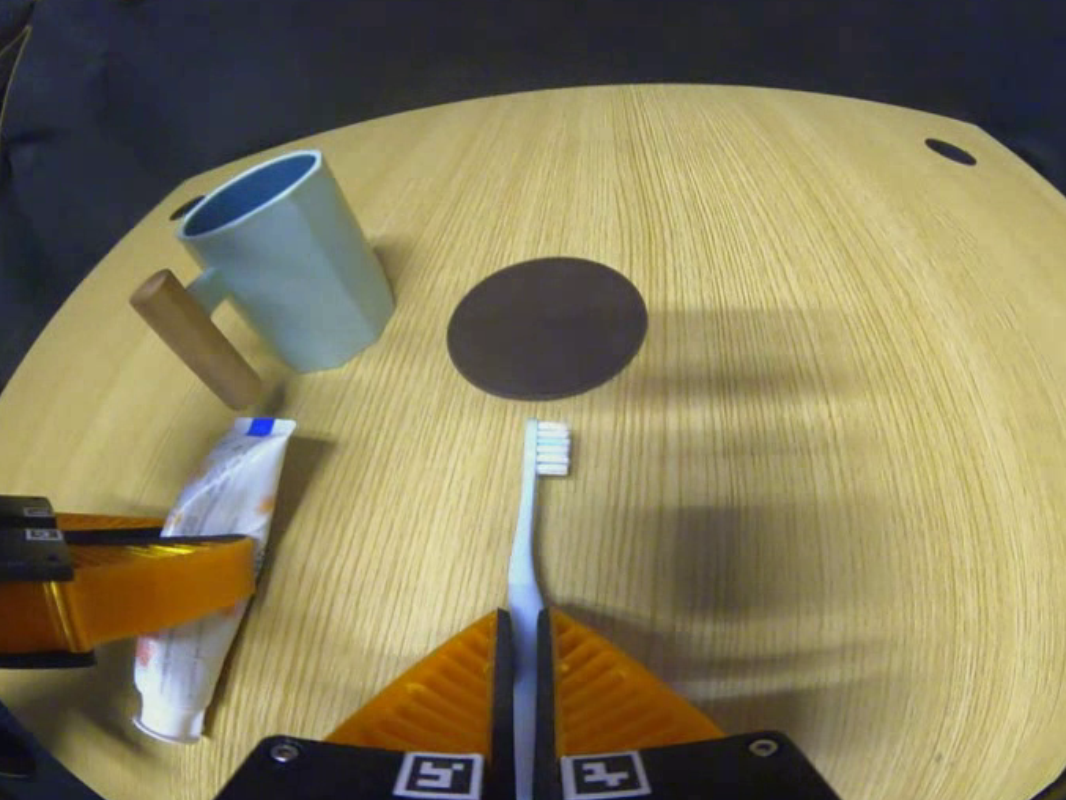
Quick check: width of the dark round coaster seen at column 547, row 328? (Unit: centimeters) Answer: 9.3 cm
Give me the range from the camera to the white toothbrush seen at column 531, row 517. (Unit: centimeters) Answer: 16.9 cm
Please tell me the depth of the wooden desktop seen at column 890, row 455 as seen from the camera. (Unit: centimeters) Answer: 15.6 cm
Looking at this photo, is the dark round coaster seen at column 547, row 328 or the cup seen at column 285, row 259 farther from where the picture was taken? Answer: the dark round coaster
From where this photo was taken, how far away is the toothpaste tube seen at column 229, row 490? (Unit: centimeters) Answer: 16.3 cm
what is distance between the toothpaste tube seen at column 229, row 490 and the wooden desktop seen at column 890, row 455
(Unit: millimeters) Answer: 253 mm
